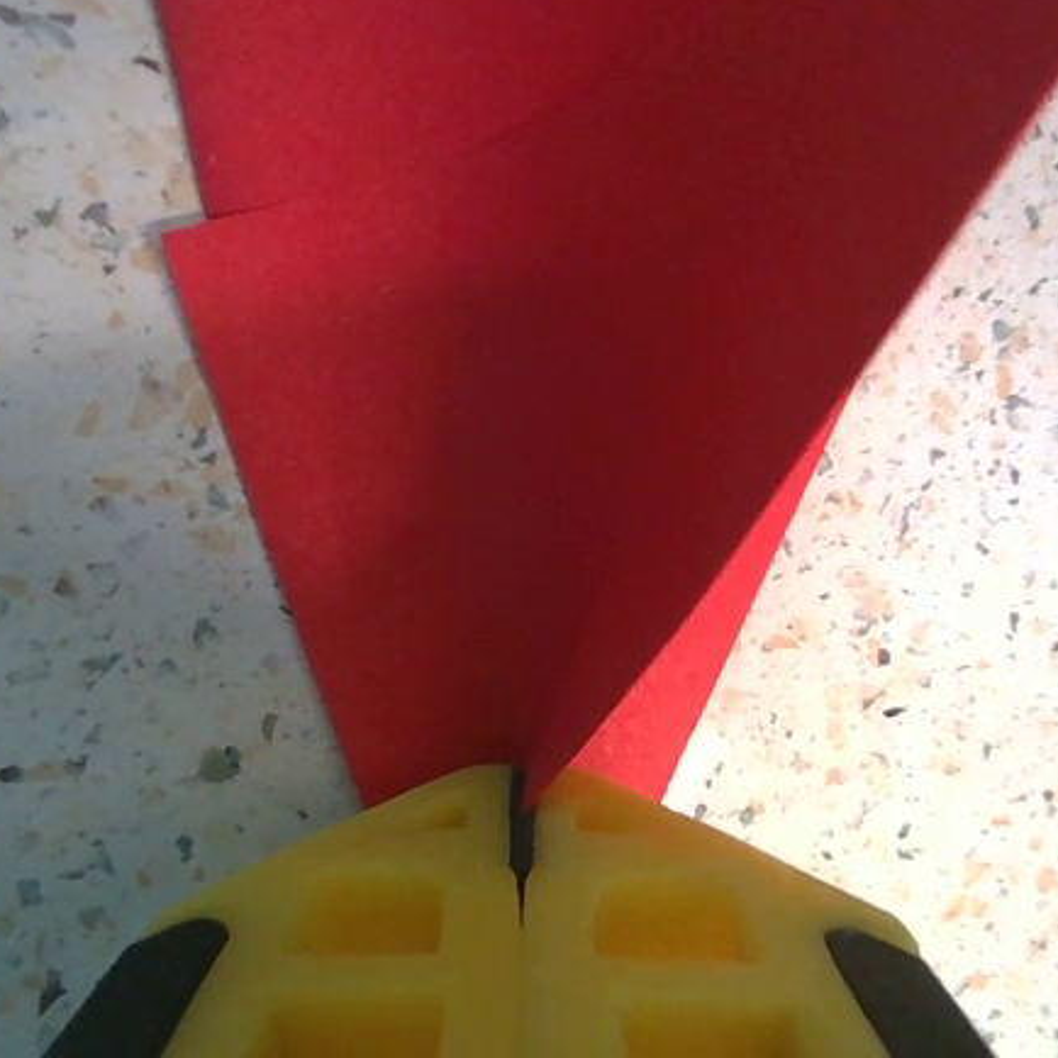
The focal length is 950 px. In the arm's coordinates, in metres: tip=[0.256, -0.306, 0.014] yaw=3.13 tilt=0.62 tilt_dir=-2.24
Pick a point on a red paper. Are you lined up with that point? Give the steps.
Red paper: at (525, 369)
Spot straight below the gripper: (509, 807)
Gap right in the picture ≈ 0.001 m
Gap up in the picture ≈ 0.045 m
Picture right, in the arm's axes = (cos(yaw), sin(yaw)) = (cos(3.13), sin(3.13)) = (-1.000, 0.012)
Picture up, in the arm's axes = (-sin(yaw), cos(yaw)) = (-0.012, -1.000)
Move = gap right * picture right + gap up * picture up = 0.001 * (-1.000, 0.012) + 0.045 * (-0.012, -1.000) = (-0.002, -0.045) m
New position = tip + move = (0.256, -0.306) + (-0.002, -0.045) = (0.254, -0.351) m
Distance to move = sqrt((-0.002)^2 + (-0.045)^2) = 0.045 m
Lined up (within 0.02 m)? 0.045 >= 0.02, so no
